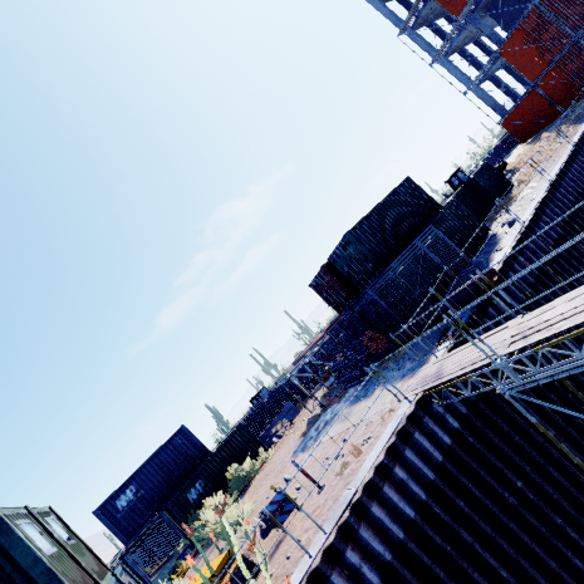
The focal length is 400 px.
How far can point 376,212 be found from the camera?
19.7 meters

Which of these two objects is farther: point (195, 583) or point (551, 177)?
point (551, 177)

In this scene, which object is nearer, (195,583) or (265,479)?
(195,583)

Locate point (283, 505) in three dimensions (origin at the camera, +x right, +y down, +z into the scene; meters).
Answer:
(-0.20, 6.18, 11.77)

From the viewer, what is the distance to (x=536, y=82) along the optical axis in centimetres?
3132

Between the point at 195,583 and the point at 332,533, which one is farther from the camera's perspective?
the point at 195,583

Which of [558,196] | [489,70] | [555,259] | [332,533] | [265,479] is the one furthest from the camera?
[489,70]

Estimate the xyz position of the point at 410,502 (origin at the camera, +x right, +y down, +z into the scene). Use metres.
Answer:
(2.71, 4.79, 8.99)

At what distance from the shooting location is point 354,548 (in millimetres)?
8275

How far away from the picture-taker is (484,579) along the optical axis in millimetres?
8578

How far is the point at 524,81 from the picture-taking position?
3882 cm

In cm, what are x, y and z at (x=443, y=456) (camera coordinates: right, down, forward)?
(376, 404, 964)

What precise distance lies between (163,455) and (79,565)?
15435 millimetres

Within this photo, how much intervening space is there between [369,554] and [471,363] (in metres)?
4.56

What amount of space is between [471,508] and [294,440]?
14288mm

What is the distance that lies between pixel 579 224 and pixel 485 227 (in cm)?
434

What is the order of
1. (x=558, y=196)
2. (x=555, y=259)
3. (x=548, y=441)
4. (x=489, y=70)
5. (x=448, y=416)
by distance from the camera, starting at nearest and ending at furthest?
(x=448, y=416) → (x=548, y=441) → (x=555, y=259) → (x=558, y=196) → (x=489, y=70)

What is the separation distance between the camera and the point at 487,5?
110 ft

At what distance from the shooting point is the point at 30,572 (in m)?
7.56

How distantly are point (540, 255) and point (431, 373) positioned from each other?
7.24 metres

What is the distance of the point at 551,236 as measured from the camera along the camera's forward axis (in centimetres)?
1479

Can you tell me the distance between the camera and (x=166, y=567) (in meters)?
23.1

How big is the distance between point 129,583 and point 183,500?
1048 centimetres
